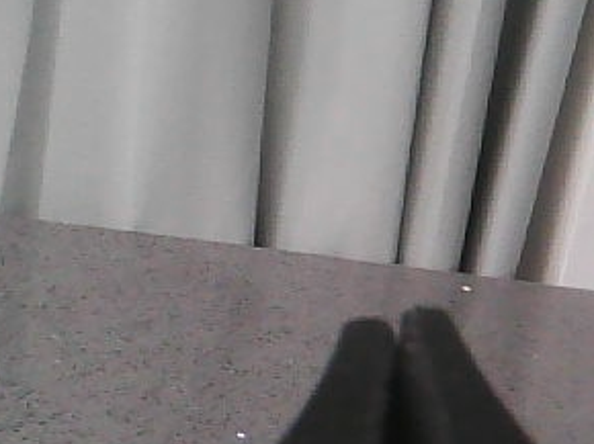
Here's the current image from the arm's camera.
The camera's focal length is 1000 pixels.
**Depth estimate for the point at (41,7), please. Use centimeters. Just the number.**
74.5

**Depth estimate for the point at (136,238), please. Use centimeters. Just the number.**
75.9

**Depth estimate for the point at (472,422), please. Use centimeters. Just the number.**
9.0

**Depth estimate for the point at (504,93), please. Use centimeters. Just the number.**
75.5

